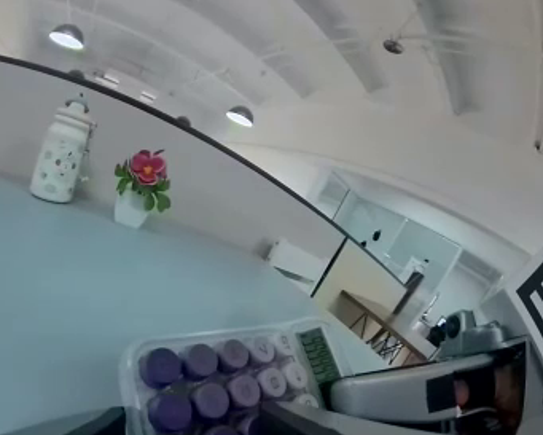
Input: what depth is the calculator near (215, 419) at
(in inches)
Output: Around 3 inches.
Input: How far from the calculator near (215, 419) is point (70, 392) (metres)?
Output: Around 0.09 metres.
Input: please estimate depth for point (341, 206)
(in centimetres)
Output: Around 561 centimetres.
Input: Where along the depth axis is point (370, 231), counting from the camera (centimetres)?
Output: Around 542 centimetres.
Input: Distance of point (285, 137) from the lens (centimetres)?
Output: Around 514 centimetres.
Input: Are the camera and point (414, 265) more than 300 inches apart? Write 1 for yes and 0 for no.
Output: 0
